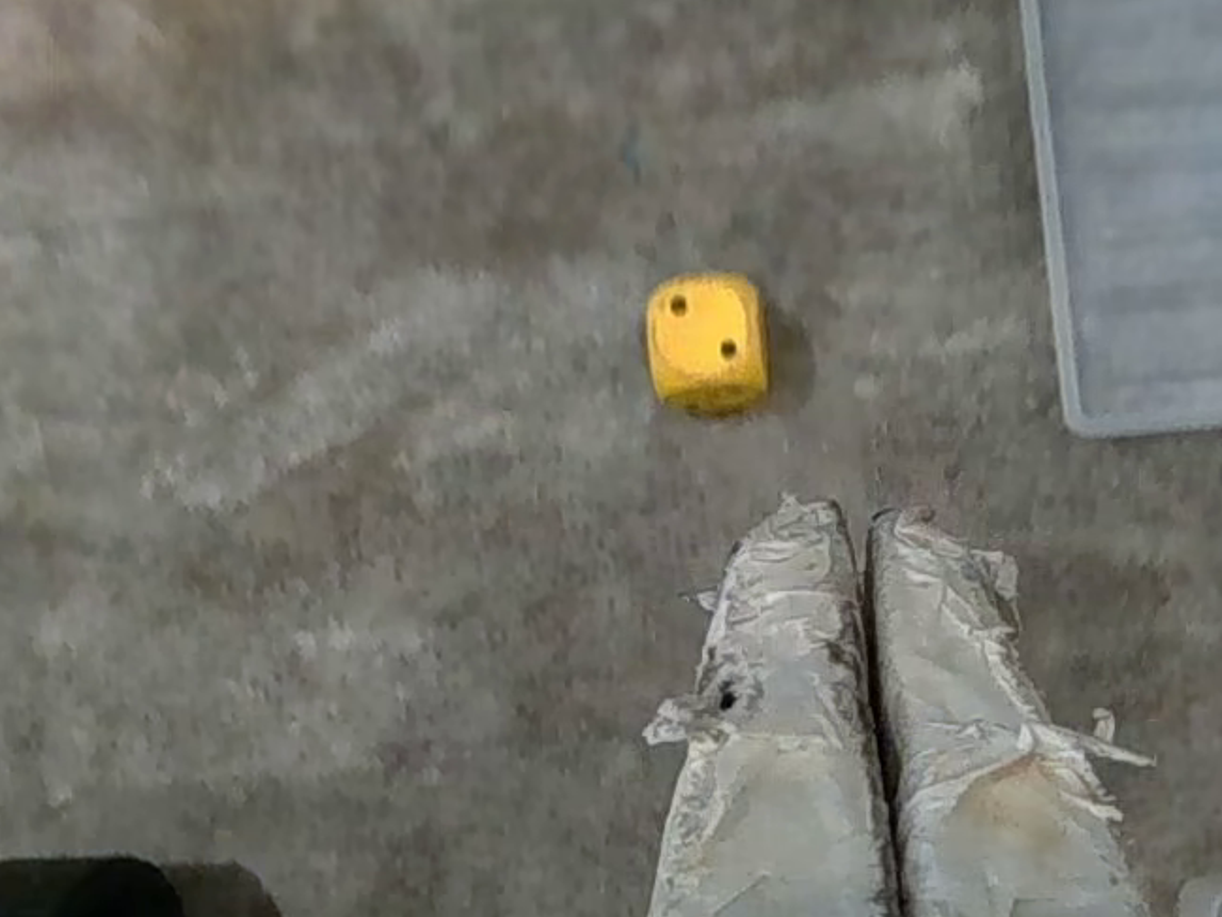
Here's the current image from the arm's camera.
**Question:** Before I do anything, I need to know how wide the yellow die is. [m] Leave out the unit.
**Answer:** 0.052

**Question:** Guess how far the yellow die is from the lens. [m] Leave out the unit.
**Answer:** 0.547

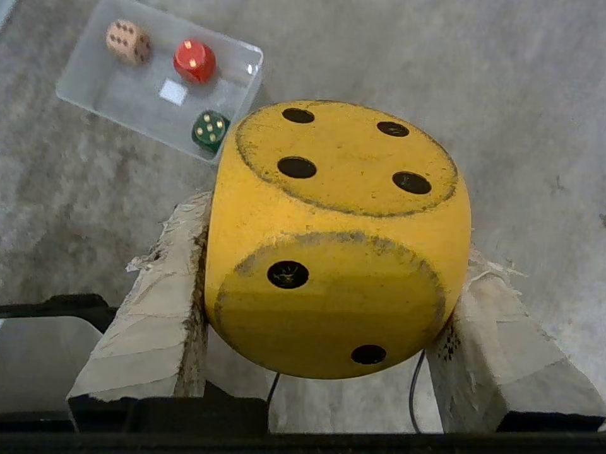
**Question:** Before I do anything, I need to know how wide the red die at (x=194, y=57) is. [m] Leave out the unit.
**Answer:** 0.062

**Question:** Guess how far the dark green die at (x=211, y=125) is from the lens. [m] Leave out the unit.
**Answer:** 0.601

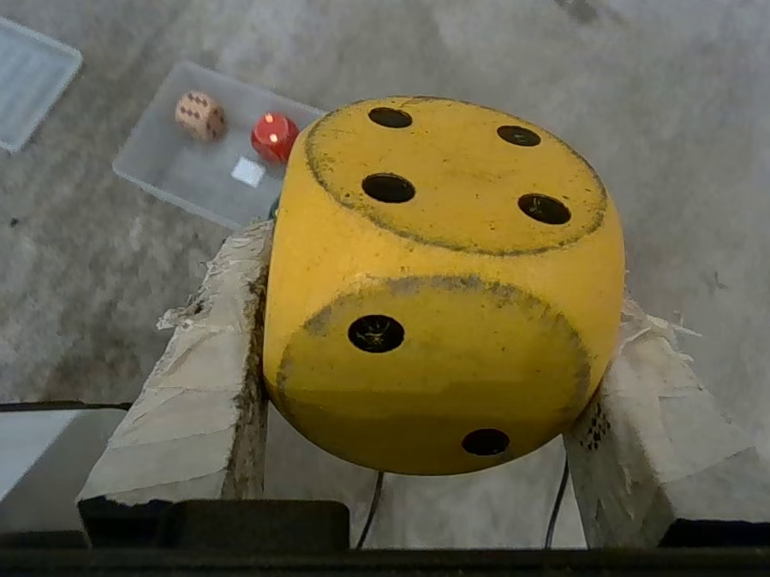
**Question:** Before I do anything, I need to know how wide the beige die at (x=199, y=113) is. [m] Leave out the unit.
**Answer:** 0.072

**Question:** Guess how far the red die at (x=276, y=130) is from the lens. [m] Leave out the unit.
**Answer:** 0.721

